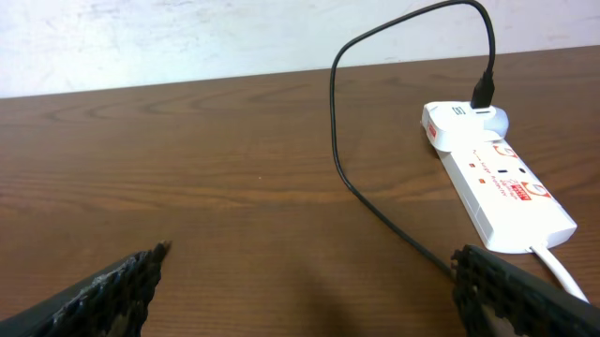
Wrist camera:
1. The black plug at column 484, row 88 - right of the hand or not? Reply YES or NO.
YES
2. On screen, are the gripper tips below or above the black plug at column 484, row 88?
Below.
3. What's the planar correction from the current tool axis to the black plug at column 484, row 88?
Right 17.6cm, then up 2.0cm.
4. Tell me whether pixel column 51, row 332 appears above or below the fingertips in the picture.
Below.
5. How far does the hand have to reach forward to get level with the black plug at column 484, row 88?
About 22.1cm.
